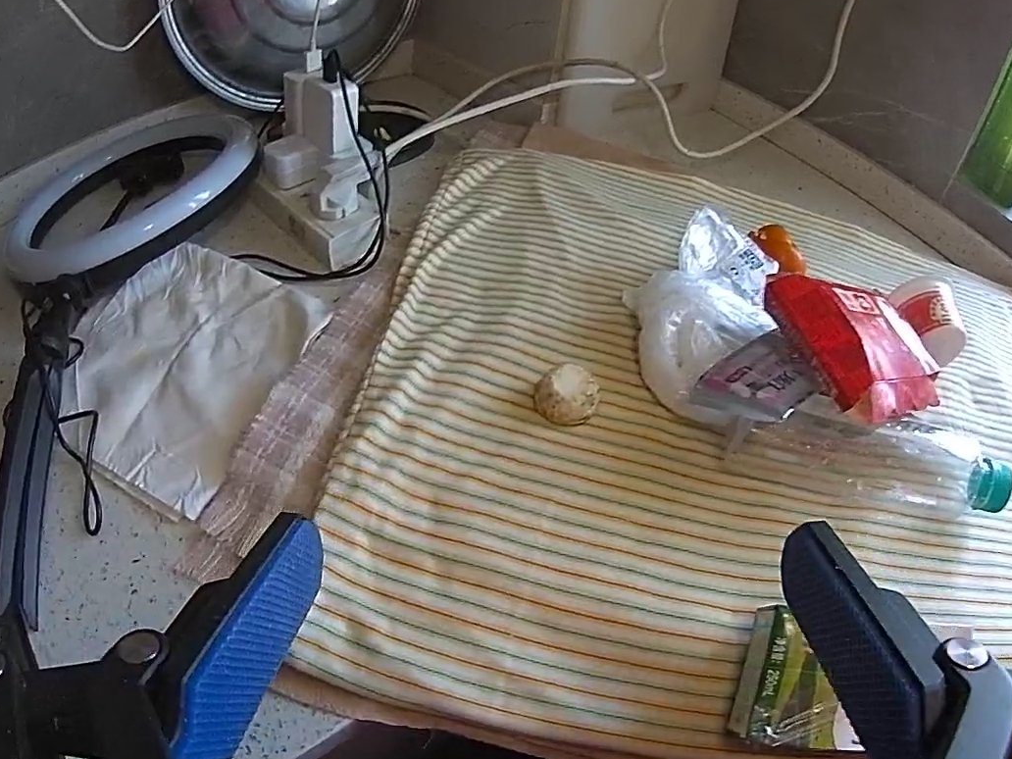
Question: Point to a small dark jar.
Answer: Not visible

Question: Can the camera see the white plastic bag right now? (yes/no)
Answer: Yes

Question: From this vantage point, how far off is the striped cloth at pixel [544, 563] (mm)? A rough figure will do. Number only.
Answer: 280

